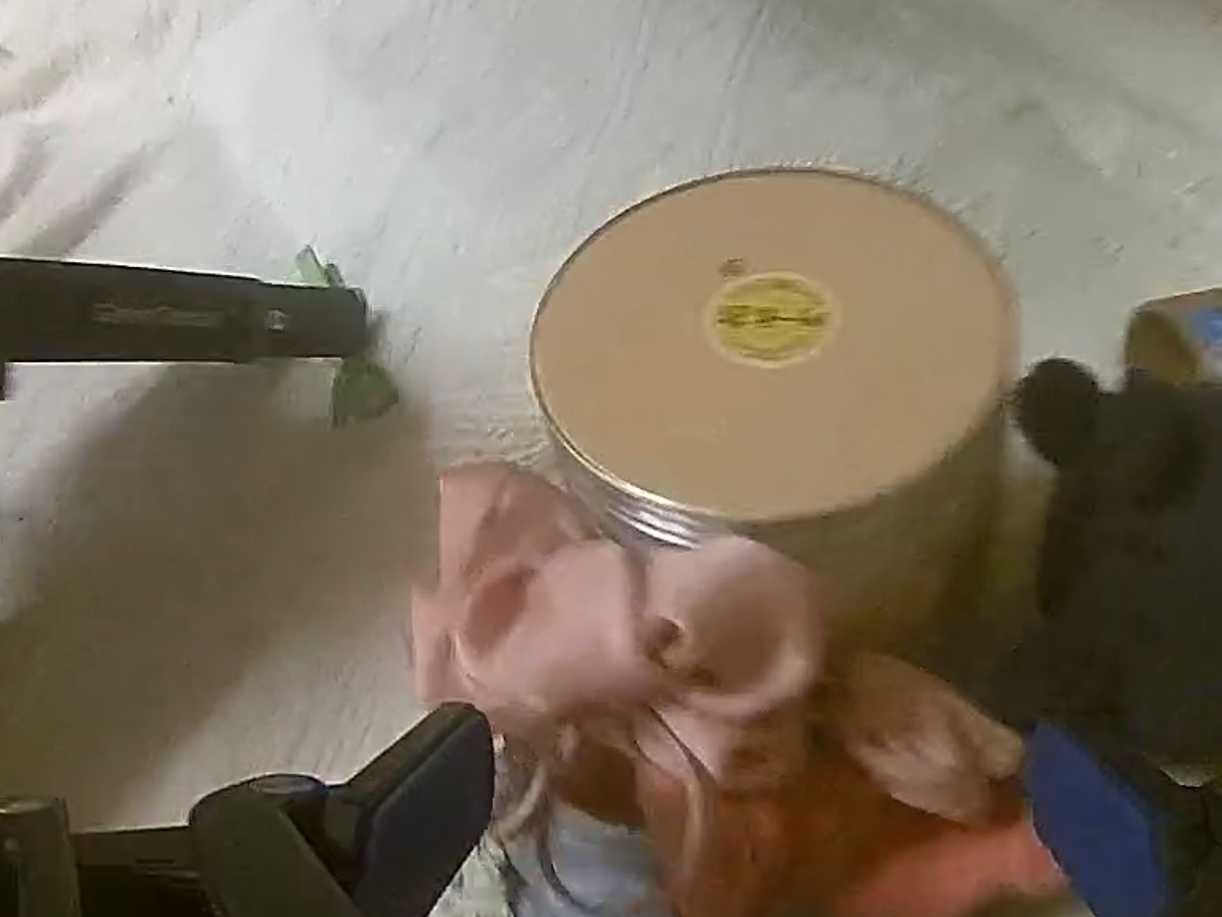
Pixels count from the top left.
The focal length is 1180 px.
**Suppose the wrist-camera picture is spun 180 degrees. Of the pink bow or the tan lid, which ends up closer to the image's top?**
the pink bow

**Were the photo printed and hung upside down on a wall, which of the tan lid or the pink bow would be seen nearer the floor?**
the tan lid

